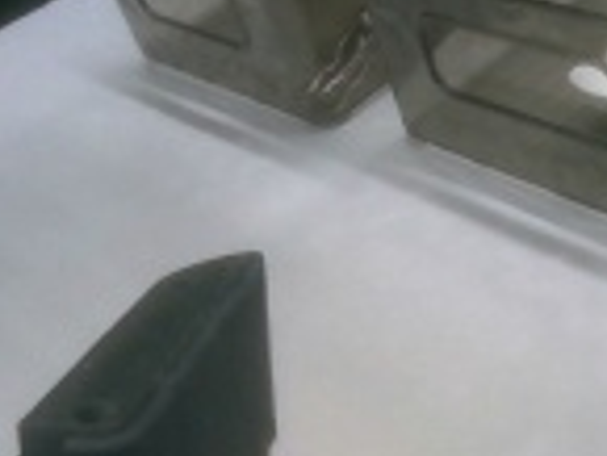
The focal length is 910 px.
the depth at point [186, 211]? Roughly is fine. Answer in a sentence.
The camera sees point [186, 211] at a depth of 0.37 meters.
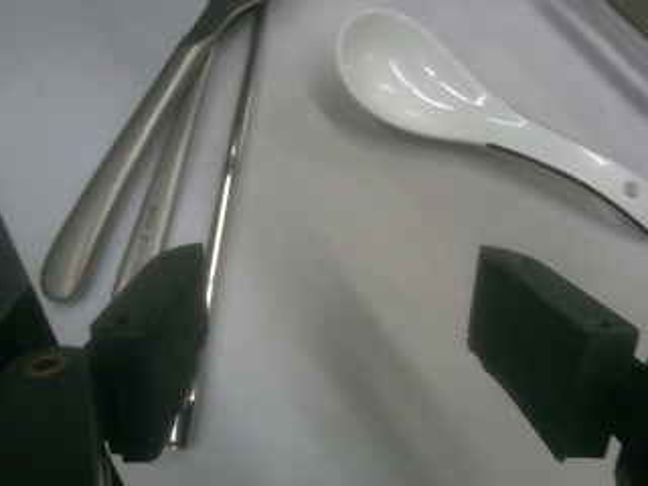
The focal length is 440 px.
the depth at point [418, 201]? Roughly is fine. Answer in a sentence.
The camera sees point [418, 201] at a depth of 0.17 meters.
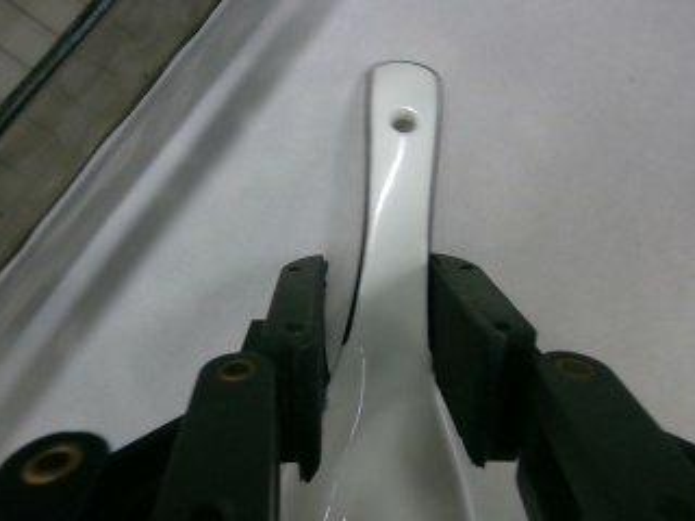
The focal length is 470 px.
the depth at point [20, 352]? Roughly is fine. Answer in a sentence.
The camera sees point [20, 352] at a depth of 0.10 meters.
